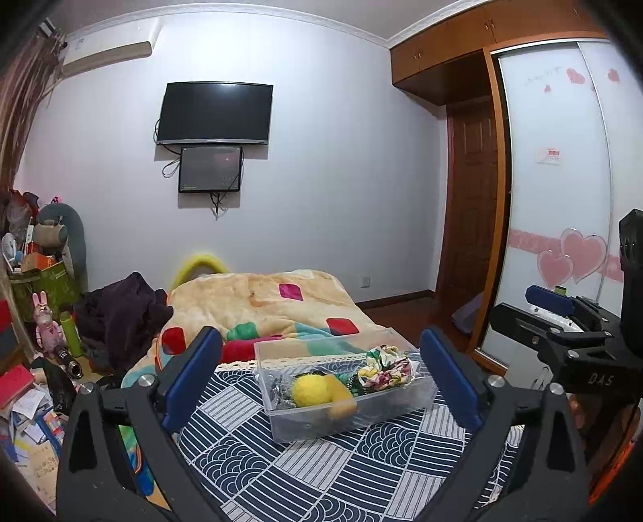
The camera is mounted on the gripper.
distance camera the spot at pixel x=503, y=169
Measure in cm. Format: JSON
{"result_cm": 101.7}
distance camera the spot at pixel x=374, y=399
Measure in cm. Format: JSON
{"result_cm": 26.8}
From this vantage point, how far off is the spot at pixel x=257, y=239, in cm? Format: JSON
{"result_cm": 160.9}
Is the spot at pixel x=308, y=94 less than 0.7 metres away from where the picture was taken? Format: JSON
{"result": false}
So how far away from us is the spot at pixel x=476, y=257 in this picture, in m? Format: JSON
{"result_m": 1.877}
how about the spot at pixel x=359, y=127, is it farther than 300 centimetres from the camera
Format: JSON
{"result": false}
